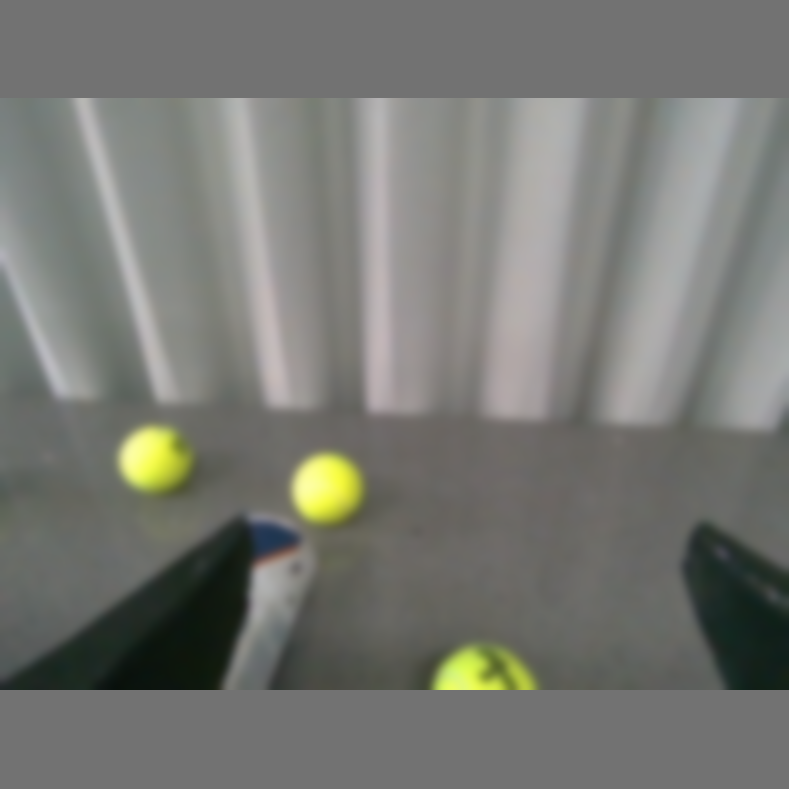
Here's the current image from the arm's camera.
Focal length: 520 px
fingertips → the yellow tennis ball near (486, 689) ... 239 mm.
